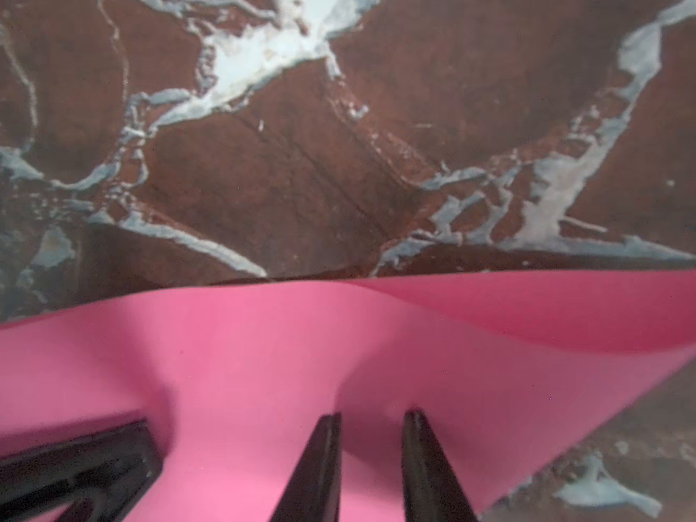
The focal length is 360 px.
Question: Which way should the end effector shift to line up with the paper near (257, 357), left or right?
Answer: Easy: left.

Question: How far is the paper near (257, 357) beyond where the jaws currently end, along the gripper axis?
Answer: 0.4 in along the approach axis.

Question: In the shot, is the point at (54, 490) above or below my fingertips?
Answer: The point at (54, 490) appears below the fingertips in the shot.

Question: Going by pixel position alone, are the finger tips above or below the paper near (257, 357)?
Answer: The finger tips appear below the paper near (257, 357) in the image.

